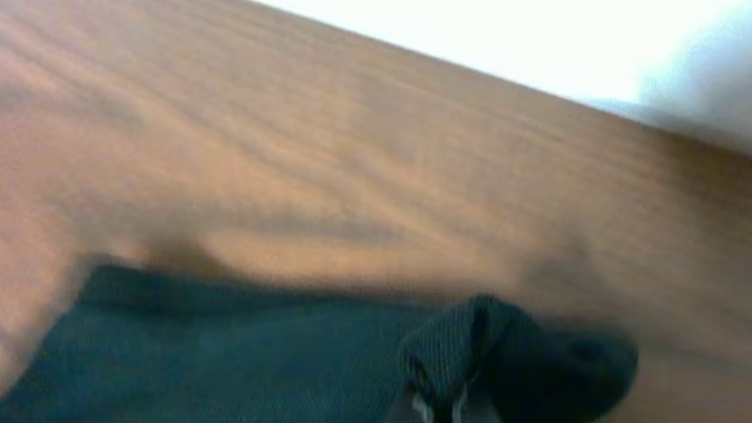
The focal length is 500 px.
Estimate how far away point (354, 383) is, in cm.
12.9
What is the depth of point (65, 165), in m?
0.17
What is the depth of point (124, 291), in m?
0.15
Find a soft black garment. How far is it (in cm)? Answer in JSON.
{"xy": [203, 392], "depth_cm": 13.4}
